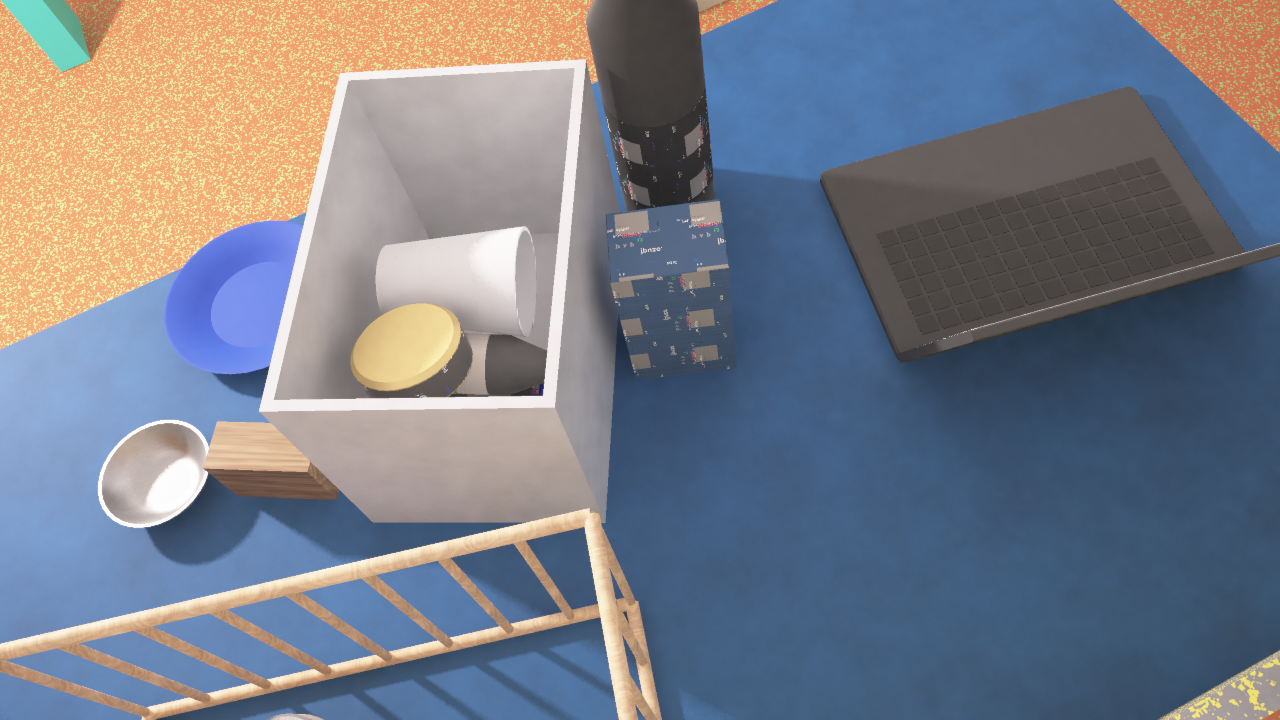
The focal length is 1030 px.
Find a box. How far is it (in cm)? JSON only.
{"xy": [672, 288], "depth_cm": 78.2}
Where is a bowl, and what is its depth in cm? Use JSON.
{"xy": [153, 474], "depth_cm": 91.7}
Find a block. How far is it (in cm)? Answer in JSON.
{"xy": [263, 464], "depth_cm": 84.1}
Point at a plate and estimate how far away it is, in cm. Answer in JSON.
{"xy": [233, 298], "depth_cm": 100.0}
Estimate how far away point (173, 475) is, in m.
0.91
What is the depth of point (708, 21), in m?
2.33
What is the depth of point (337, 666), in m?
0.81
